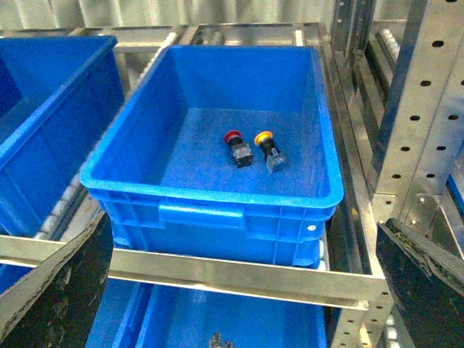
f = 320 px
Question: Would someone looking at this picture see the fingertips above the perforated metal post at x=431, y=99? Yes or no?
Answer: No.

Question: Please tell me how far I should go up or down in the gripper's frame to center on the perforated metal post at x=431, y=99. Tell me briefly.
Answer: You'd move 56 millimetres down.

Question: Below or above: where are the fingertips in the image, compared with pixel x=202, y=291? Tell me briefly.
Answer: The fingertips appear above pixel x=202, y=291 in the image.

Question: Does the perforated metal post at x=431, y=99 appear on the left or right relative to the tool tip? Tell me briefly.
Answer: Right for the perforated metal post at x=431, y=99.

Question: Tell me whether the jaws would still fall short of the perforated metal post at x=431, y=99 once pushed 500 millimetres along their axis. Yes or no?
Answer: No

